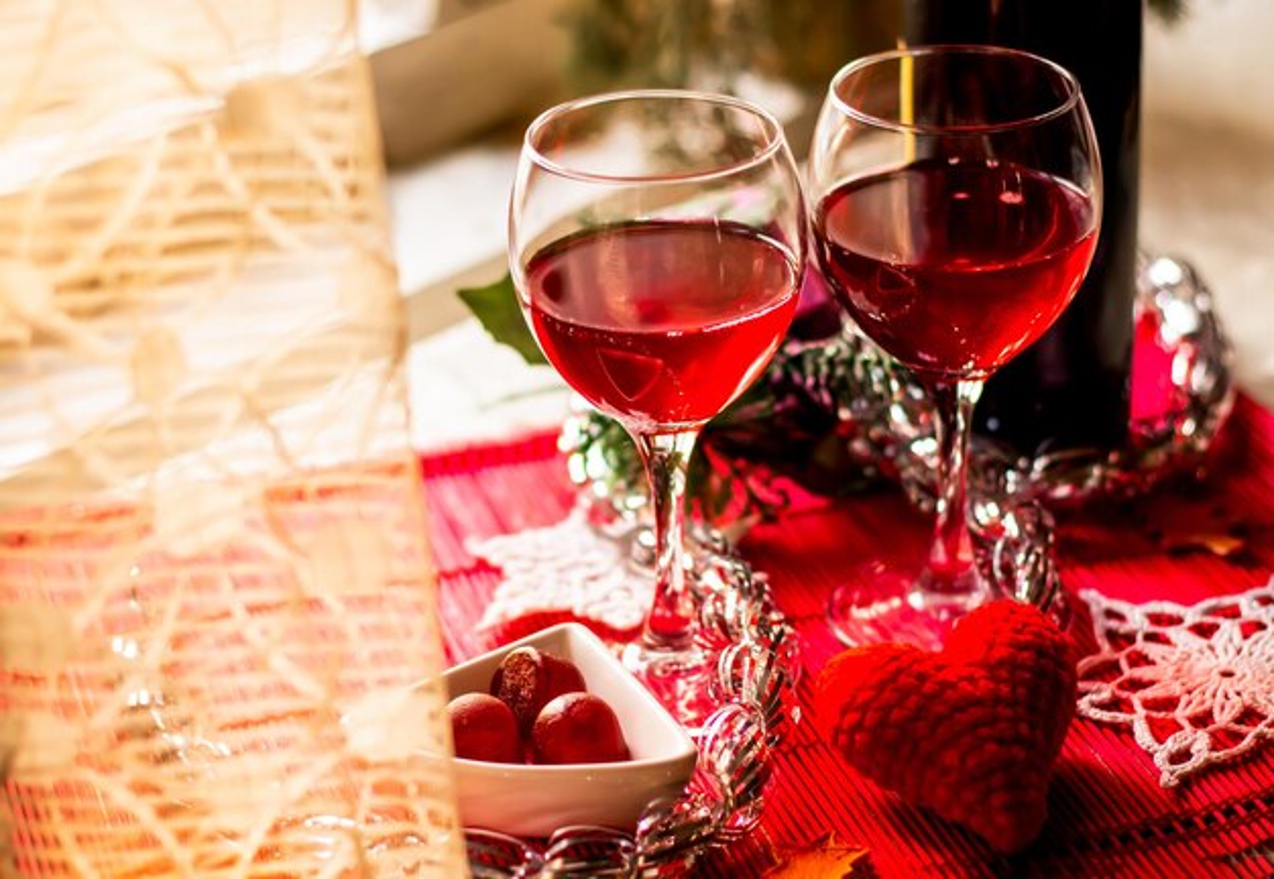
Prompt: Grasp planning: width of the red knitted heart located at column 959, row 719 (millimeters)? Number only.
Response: 68

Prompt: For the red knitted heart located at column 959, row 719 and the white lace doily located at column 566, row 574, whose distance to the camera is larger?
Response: white lace doily

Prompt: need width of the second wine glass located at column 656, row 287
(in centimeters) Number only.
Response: 7.7

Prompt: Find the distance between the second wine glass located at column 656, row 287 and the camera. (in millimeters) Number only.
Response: 736

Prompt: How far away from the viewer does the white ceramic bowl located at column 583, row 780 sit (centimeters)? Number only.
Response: 68.2

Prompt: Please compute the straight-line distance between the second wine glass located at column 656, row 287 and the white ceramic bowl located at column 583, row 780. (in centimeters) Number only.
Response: 14.2

